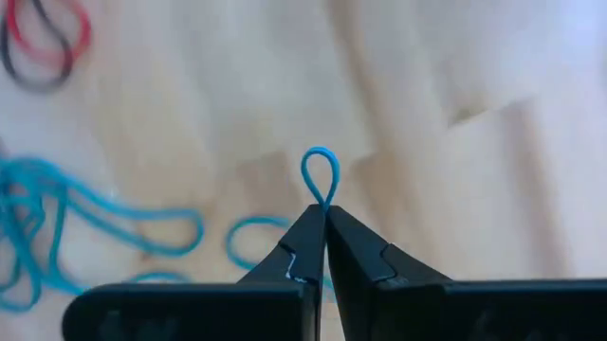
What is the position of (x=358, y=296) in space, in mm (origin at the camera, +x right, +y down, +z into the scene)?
(13, 30, 71)

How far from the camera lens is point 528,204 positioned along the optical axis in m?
0.17

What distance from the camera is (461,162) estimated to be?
0.543 feet

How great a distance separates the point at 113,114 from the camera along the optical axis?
155 mm

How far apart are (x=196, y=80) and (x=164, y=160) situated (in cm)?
4.5

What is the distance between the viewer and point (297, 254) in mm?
69

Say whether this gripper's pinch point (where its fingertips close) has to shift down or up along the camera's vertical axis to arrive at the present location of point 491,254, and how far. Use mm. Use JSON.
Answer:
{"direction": "down", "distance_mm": 30}

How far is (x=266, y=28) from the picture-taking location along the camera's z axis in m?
0.15

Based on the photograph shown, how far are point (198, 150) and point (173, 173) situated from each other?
1.9 centimetres

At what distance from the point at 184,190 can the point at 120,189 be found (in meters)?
0.03

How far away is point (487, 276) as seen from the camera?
17.6cm

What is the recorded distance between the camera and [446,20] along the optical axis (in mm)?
155

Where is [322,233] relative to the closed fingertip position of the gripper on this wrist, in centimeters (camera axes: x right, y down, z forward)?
(-0.5, -0.2, -2.8)

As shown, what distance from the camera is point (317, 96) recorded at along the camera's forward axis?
15.8 centimetres

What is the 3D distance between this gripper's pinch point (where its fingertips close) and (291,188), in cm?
5.8

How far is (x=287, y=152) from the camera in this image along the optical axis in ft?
0.53

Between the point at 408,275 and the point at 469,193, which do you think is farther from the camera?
the point at 469,193

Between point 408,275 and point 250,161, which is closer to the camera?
point 408,275

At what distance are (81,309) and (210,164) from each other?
0.429ft

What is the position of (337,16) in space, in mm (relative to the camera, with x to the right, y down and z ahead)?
(18, -76, 153)

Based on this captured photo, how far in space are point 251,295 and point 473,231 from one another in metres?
0.17

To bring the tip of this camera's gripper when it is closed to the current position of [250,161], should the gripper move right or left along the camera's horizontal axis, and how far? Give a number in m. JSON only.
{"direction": "left", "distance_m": 0.037}

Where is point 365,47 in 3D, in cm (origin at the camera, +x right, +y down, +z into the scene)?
(3.3, -6.2, 15.5)

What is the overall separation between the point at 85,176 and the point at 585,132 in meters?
0.27

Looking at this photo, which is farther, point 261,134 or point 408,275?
point 261,134
